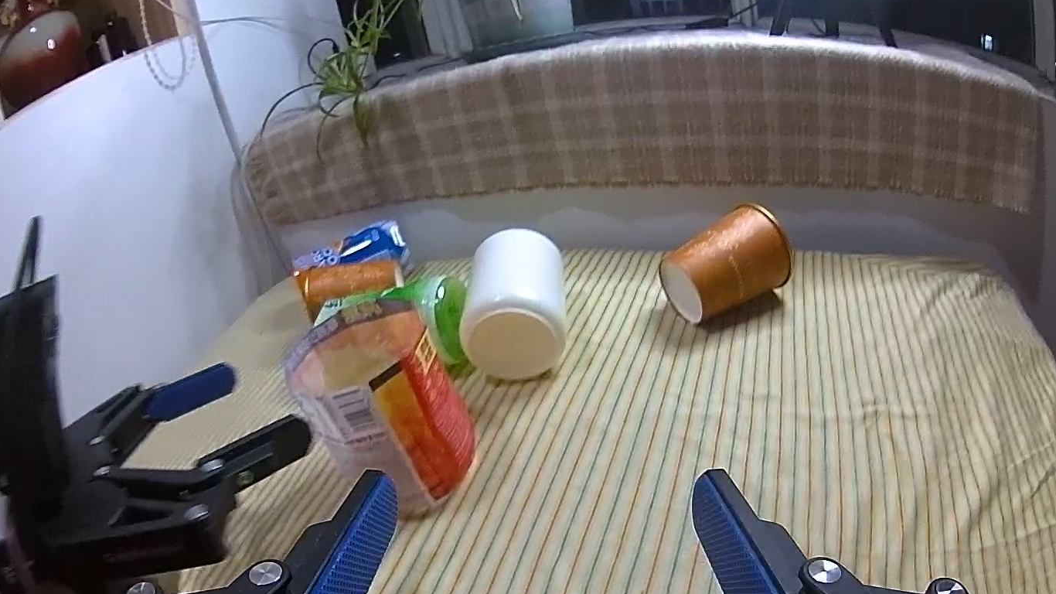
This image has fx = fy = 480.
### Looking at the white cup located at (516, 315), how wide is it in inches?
Around 2.5in, I'd say.

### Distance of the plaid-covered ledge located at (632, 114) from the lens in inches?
The camera is 14.7in from the plaid-covered ledge located at (632, 114).

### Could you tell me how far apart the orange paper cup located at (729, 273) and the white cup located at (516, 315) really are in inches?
5.8in or so.

